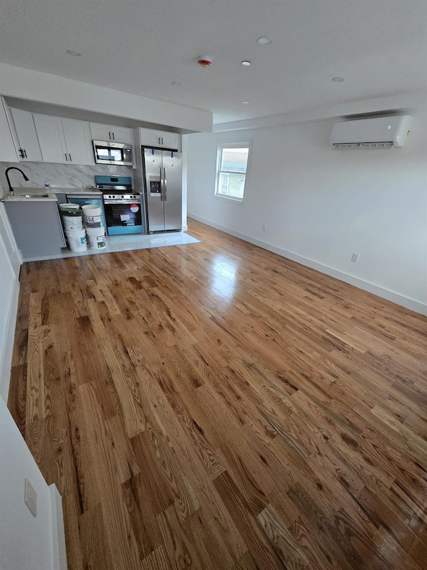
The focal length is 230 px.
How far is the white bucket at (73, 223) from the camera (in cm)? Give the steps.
Opposite edges: (62, 223), (82, 223)
True size: about 32.8 cm
Size in pixels = 82 - 62 = 20 px
Distance = focal length * true size / size in pixels = 230 * 32.8 / 20 = 377.2 cm
